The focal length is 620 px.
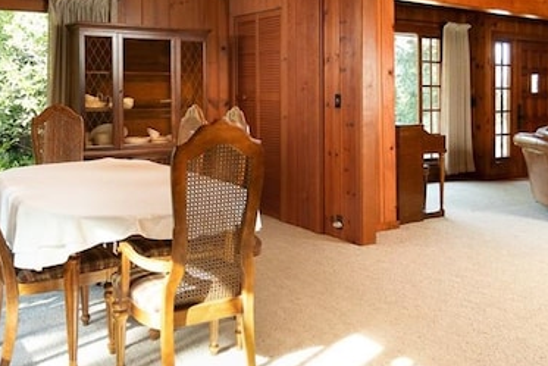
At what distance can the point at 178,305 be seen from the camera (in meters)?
2.41

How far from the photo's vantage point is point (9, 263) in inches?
108

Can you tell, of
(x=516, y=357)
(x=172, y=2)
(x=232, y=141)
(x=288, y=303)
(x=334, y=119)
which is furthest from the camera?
(x=172, y=2)

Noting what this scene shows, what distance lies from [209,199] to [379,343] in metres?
1.29

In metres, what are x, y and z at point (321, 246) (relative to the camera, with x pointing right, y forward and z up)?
(0.38, 5.07, -0.51)

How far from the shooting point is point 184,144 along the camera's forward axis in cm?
215

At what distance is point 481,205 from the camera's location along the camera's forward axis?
272 inches

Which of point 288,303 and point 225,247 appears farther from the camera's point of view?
point 288,303

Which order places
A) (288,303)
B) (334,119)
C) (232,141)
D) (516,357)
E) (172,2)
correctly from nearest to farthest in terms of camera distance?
(232,141), (516,357), (288,303), (334,119), (172,2)

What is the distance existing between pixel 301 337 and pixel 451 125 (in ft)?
20.2

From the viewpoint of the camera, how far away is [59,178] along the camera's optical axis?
3476mm

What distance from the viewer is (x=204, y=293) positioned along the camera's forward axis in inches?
97.2

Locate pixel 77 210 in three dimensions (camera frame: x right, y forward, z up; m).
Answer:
(-0.83, 2.63, -0.12)

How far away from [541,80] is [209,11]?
5.53 metres

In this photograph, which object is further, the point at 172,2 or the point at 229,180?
the point at 172,2

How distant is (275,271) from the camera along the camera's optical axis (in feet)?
14.2

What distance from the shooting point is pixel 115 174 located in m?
3.62

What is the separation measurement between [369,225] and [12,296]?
304 centimetres

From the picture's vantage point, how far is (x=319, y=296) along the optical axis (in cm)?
381

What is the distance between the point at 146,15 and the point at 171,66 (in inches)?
25.2

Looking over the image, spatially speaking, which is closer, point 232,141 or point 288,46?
point 232,141

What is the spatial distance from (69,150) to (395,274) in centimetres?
248

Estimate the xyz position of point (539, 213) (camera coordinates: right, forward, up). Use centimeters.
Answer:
(272, 636, -31)
